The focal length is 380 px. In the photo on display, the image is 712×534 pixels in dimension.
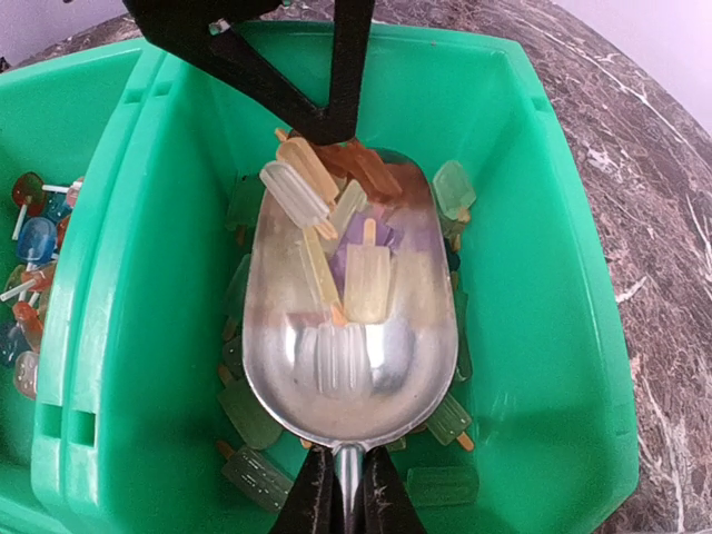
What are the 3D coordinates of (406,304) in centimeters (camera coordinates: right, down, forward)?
(1.7, 1.0, 10.3)

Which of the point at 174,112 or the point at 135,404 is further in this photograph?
the point at 174,112

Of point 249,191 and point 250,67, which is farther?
point 249,191

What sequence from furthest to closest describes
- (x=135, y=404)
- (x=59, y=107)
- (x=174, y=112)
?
1. (x=59, y=107)
2. (x=174, y=112)
3. (x=135, y=404)

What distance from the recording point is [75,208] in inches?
3.02

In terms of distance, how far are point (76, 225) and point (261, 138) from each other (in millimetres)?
83

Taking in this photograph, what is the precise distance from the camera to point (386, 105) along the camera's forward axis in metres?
0.128

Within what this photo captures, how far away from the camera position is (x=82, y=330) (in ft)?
0.208

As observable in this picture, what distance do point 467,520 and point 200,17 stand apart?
17.3cm

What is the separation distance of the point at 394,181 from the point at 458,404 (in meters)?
0.086

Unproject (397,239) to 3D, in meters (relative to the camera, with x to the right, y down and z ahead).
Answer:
(0.016, -0.009, 0.116)

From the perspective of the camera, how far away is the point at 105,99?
114 mm

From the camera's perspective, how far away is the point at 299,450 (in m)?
0.125

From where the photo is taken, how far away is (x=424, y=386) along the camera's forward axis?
0.301 ft

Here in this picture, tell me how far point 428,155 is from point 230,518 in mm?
154

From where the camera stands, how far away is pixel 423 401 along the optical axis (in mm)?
90

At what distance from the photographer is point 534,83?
0.102m
